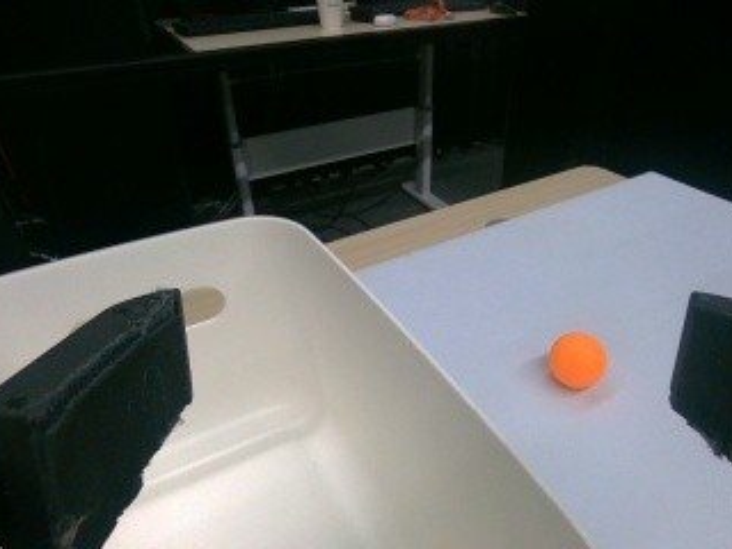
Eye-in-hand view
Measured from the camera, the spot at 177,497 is 303 mm away.
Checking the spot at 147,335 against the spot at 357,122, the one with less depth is the spot at 147,335.
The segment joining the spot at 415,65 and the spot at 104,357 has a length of 2447 mm.
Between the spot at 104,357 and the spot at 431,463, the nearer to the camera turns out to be the spot at 104,357.
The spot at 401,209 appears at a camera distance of 2081 mm.
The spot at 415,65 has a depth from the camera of 2292 mm.
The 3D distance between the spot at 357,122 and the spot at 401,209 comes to 393 mm.
